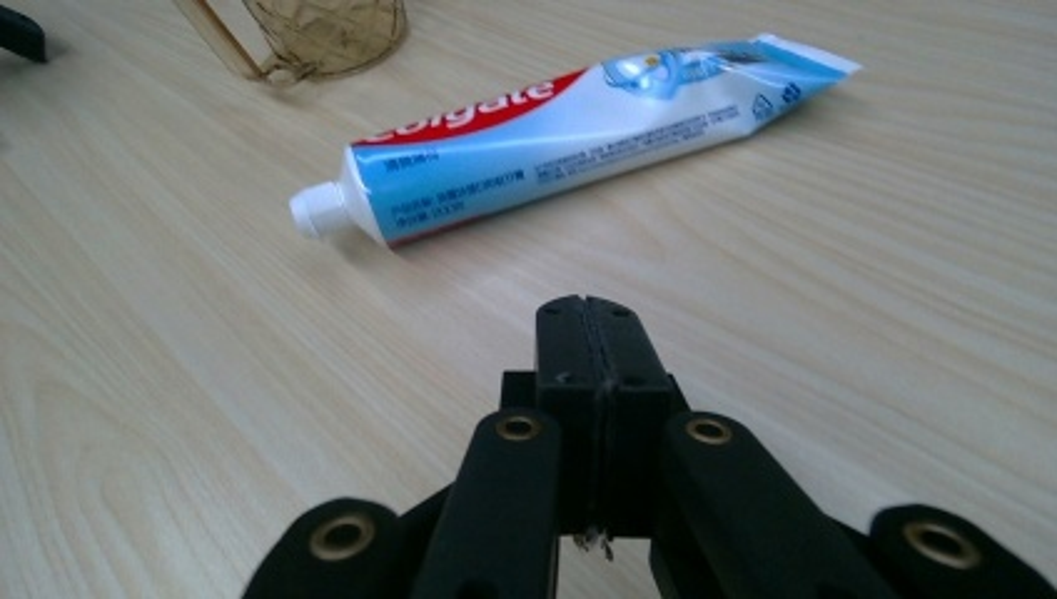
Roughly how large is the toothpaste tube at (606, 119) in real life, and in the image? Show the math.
Real span ~ 20.5 cm
Edge pixels: (291, 217), (825, 52)
Span in the image = sqrt((825 - 291)**2 + (217 - 52)**2) = 559 px
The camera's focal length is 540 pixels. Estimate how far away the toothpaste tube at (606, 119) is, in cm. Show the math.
Distance = focal length * real span / span in the image = 540 * 20.5 / 559 = 19.8 cm
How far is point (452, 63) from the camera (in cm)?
26.7
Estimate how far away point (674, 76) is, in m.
0.197
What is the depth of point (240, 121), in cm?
26.5
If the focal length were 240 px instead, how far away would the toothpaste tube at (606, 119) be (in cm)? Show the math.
Distance = focal length * real span / span in the image = 240 * 20.5 / 559 = 8.8 cm
